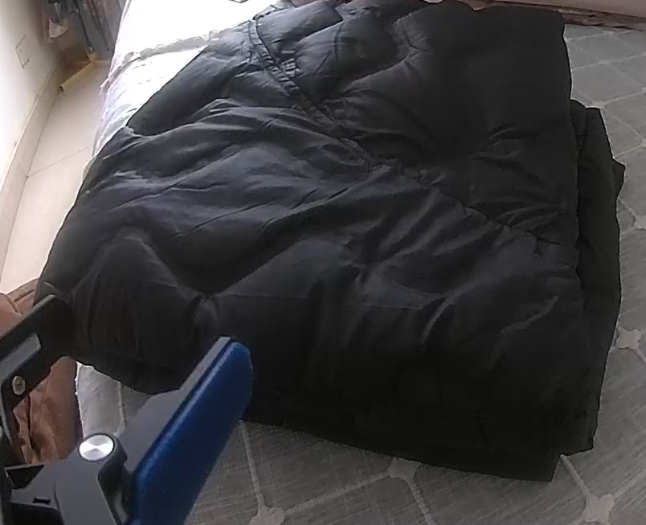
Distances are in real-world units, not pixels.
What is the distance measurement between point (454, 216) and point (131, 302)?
0.139m

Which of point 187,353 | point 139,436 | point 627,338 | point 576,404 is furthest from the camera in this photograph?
point 627,338

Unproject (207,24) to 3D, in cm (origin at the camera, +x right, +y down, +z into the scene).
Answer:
(-14.2, -25.6, 50.5)

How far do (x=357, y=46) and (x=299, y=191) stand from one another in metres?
0.124

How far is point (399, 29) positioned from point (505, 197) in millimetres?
149

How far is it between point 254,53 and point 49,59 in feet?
4.807

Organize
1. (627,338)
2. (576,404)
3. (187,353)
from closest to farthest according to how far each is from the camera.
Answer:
(576,404) < (187,353) < (627,338)

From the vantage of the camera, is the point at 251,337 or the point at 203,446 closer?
the point at 203,446

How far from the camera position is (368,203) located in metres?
0.202

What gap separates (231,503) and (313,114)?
7.75 inches

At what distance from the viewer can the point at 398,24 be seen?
0.291 m

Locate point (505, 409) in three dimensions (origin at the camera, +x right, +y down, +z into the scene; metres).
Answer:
(0.062, 0.054, 0.164)

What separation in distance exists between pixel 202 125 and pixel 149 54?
291mm

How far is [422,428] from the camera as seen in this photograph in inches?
7.09

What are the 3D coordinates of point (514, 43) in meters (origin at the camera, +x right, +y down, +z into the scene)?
(0.113, -0.134, 0.267)

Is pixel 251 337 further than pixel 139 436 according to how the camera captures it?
Yes

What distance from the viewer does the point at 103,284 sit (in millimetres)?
200

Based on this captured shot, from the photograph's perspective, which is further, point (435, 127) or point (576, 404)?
point (435, 127)

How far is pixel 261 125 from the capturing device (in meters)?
0.243

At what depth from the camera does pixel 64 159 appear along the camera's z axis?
1.218 metres

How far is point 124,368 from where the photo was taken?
21.3cm

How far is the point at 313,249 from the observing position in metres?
0.190

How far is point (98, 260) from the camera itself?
20.4 centimetres
